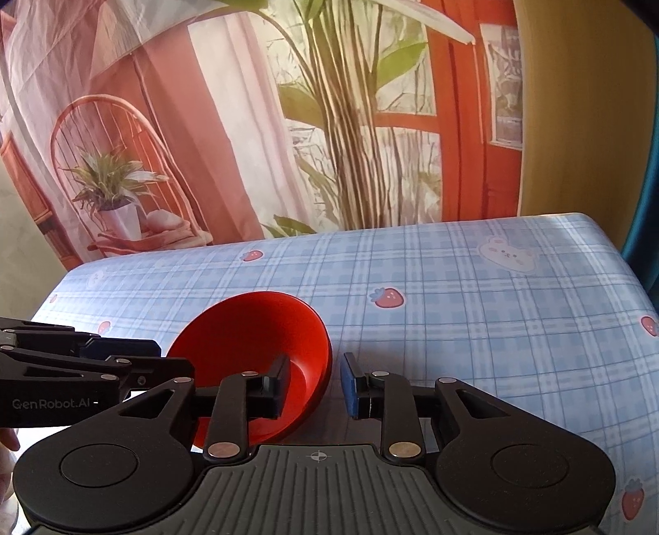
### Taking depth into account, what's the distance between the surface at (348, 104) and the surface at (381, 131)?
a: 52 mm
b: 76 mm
a: 52 mm

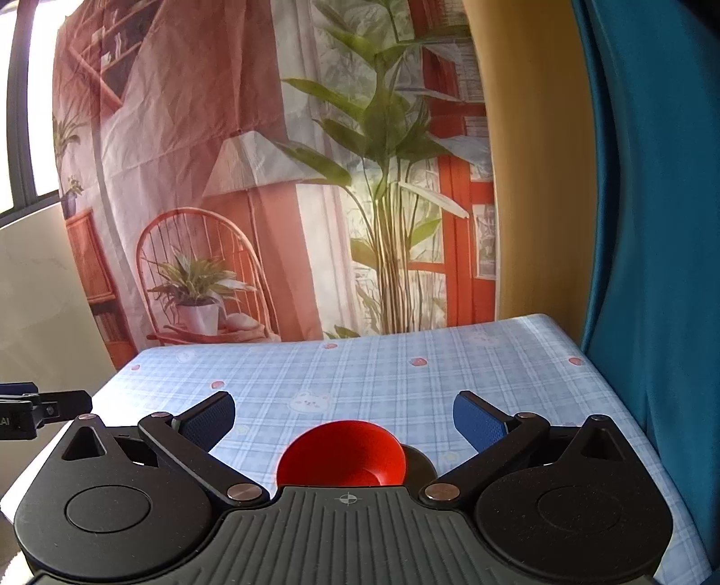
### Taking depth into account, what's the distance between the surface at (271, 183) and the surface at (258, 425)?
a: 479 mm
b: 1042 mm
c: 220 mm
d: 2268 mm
a: 479 mm

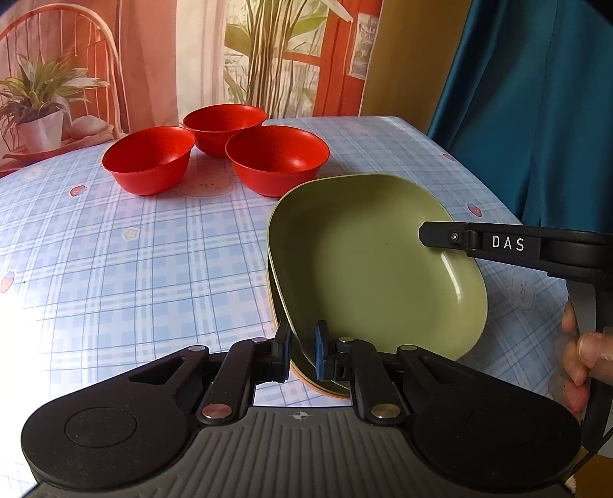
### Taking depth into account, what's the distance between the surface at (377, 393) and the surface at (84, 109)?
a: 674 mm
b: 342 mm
a: 674 mm

